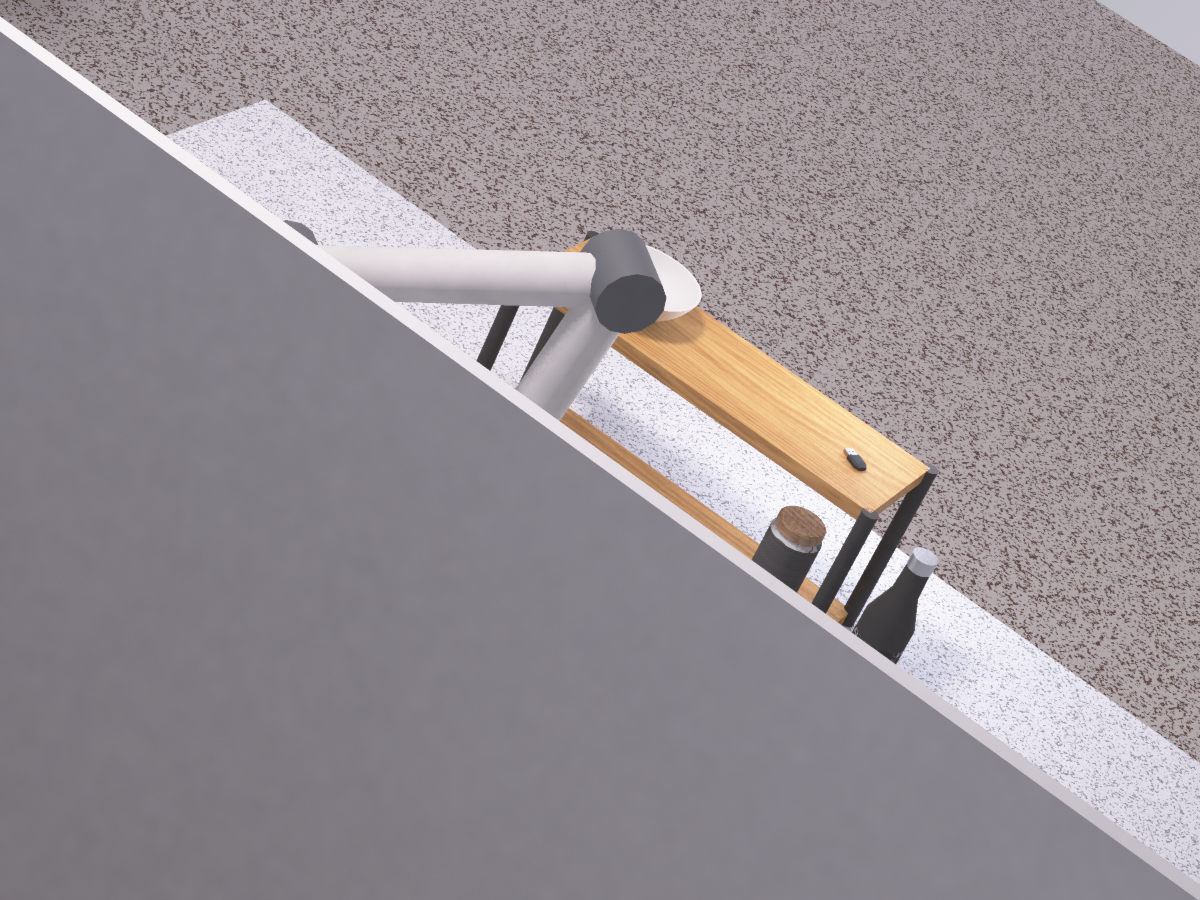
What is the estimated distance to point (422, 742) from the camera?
2891mm

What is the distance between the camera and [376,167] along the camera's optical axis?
5726 mm

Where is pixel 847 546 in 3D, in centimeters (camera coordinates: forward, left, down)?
(345.1, -27.3, 10.6)

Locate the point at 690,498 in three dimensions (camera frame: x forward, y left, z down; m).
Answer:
(3.733, -0.108, 0.058)

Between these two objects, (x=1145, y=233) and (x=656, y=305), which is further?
(x=1145, y=233)

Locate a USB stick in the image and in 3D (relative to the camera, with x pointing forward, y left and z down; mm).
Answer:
(855, 459), at (3499, -285, 11)

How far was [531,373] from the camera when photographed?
344.3cm

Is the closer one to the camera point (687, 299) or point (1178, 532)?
point (687, 299)

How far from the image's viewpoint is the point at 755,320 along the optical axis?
5809mm

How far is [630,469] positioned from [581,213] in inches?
86.57

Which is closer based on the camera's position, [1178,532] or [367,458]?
[367,458]

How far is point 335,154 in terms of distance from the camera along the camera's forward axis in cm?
410.0

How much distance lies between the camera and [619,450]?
375.8cm

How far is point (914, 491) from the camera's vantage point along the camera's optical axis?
140.50 inches

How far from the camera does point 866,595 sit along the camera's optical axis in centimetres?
365.0

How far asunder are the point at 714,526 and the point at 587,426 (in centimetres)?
20.4

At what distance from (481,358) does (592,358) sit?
0.818 ft

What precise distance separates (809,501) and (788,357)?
6.228ft
